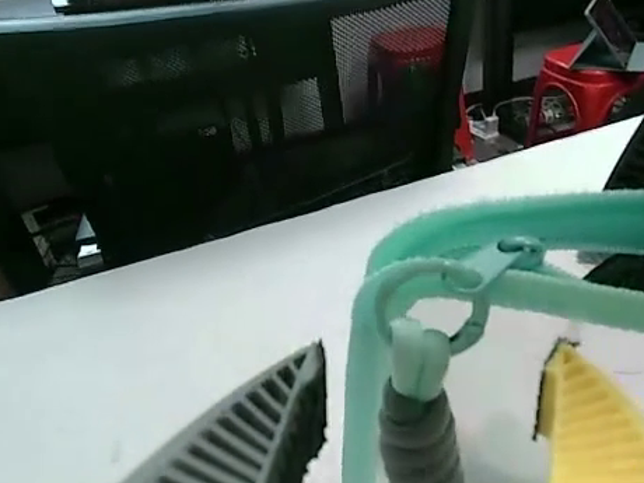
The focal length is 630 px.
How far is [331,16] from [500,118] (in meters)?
1.796

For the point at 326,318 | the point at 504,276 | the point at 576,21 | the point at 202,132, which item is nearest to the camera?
the point at 504,276

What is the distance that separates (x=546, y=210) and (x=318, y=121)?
21.47 inches

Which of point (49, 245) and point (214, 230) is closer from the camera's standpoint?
point (214, 230)

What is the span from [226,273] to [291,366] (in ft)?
1.284

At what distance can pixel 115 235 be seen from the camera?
74.0 centimetres

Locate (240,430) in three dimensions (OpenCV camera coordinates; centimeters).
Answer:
(-1.3, 3.0, 10.3)

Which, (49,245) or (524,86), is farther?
(524,86)

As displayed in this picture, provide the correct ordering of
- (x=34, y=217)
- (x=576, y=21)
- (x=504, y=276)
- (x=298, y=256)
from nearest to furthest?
(x=504, y=276)
(x=298, y=256)
(x=34, y=217)
(x=576, y=21)

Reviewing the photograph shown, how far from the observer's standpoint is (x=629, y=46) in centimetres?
166.8

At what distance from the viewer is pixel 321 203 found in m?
0.757

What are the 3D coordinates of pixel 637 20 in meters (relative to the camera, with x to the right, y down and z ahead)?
(1.004, -0.705, 1.943)

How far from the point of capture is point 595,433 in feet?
0.329

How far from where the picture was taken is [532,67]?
214.4 cm

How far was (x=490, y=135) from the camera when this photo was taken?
2235 mm

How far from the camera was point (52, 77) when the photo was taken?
21.64 inches

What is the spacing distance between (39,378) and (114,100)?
0.261 m

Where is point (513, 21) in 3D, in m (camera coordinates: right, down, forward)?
(0.626, -0.721, 2.026)

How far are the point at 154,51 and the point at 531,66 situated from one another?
6.150 feet

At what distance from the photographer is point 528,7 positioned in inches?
79.18

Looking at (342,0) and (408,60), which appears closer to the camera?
(342,0)

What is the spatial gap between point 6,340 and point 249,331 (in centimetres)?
18.3

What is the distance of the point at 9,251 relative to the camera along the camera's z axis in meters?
1.521
